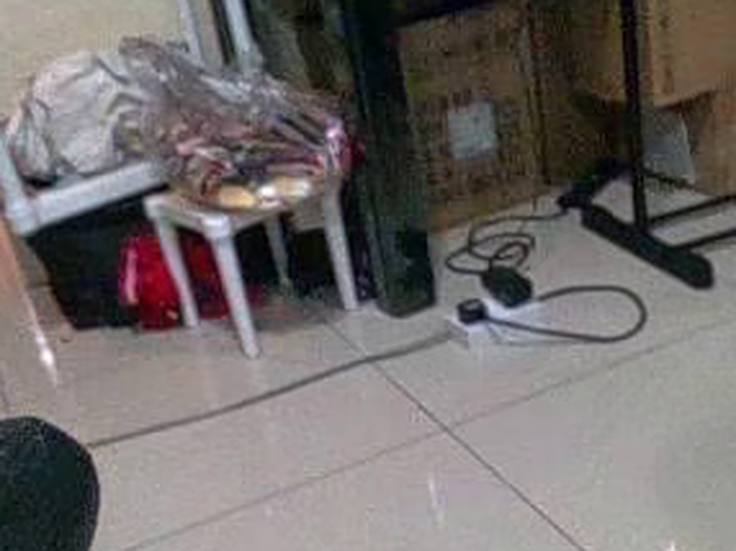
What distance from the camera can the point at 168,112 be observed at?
160.1 centimetres

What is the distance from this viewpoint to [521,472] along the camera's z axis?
4.106 feet

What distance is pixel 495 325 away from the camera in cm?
158.0

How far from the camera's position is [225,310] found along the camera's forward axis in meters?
1.802

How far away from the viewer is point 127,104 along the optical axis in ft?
5.767

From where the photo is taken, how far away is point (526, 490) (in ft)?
3.993
